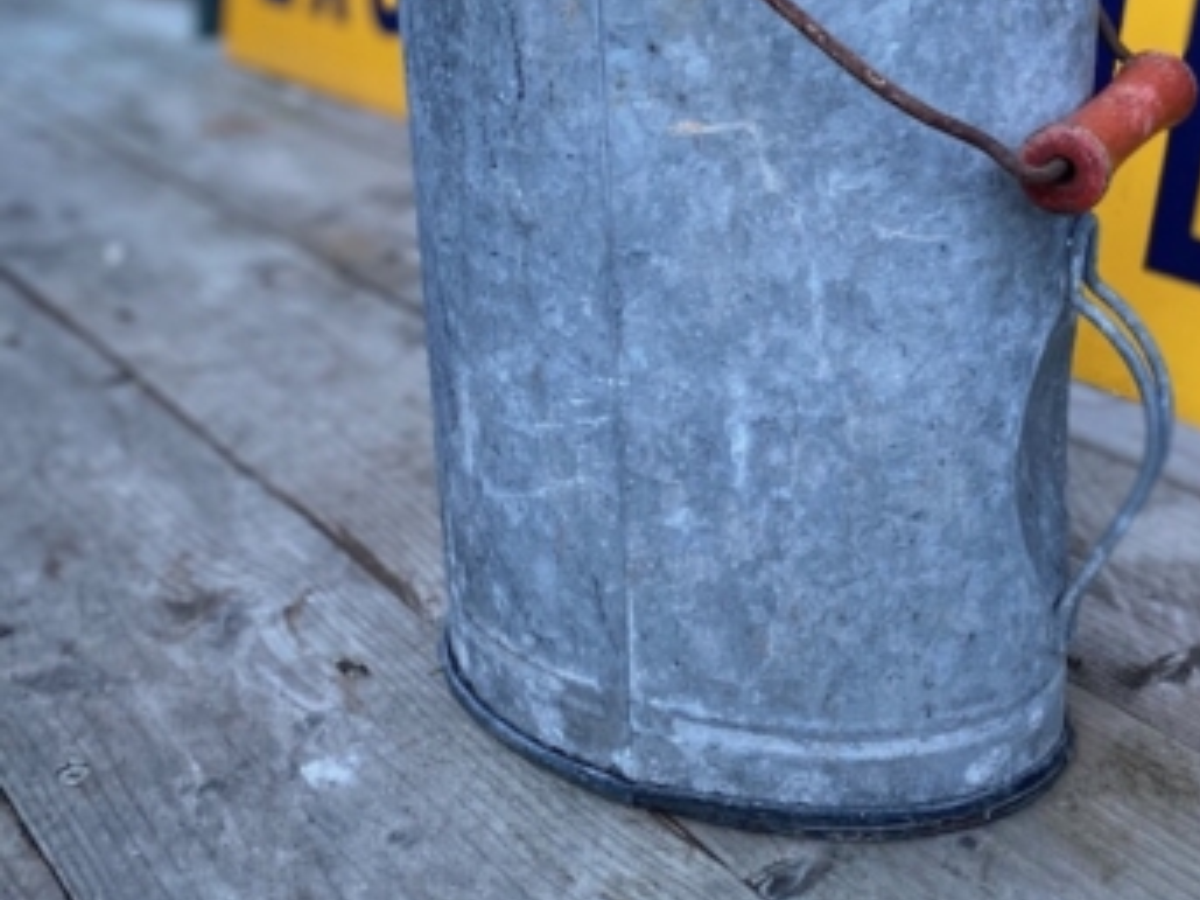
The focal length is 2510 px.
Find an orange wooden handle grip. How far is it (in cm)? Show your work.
Position in the image: (1110, 131)
Endpoints: (1033, 201), (1187, 64)
Size in pixels = sqrt((1187 - 1033)^2 + (201 - 64)^2) = 206 px
True size: about 6.5 cm
Distance = focal length * true size / size in pixels = 2510 * 6.5 / 206 = 79.2 cm
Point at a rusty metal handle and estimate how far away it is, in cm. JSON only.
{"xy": [1033, 173], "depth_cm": 77.9}
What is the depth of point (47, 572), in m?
1.031
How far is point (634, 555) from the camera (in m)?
0.843
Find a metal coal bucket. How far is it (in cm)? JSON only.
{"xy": [739, 187], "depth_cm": 79.3}
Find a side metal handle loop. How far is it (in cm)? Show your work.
Position in the image: (1149, 393)
Endpoints: (1061, 649), (1093, 215)
Size in pixels = sqrt((1093 - 1061)^2 + (649 - 215)^2) = 435 px
True size: about 14.5 cm
Distance = focal length * true size / size in pixels = 2510 * 14.5 / 435 = 83.7 cm
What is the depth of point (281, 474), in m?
1.120
